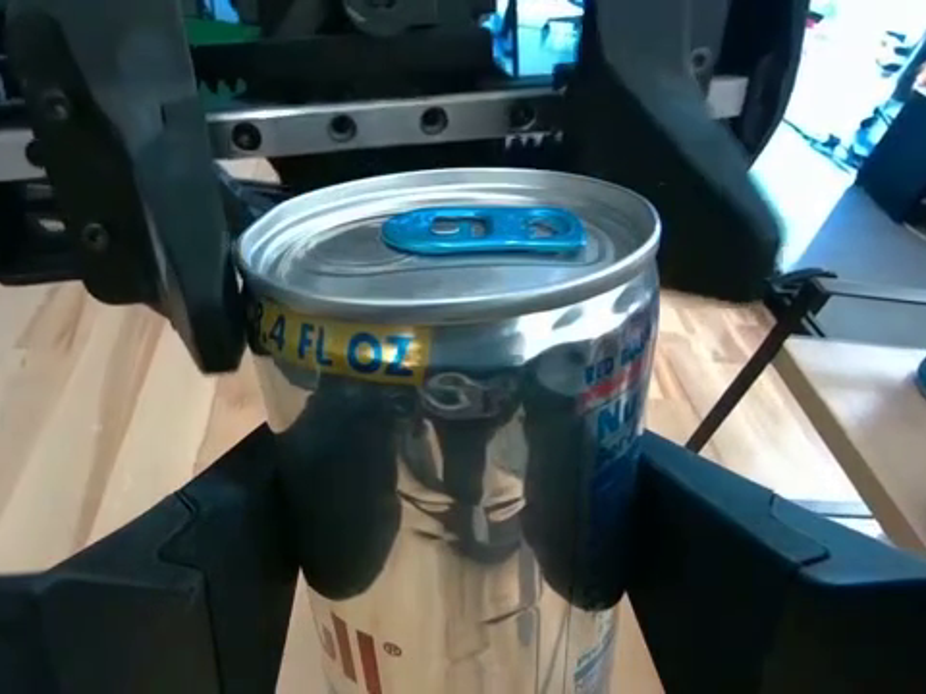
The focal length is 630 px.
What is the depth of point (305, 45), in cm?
13.1
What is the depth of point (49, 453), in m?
0.36
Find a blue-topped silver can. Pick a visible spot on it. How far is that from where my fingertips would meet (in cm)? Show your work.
Where the fingertips would meet: at (469, 449), depth ≈ 10.9 cm
Blue-topped silver can: at (454, 282), depth ≈ 6.2 cm
Forward = object depth - fingertip depth = 6.2 - 10.9 = -4.7 cm
Right of the fingertips ≈ -0.6 cm
Down from the fingertips ≈ -2.4 cm
Straight-line distance = √(forward² + right² + down²) = √((-4.7)² + (-0.6)² + (-2.4)²) = 5.3 cm
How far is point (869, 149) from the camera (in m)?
3.35
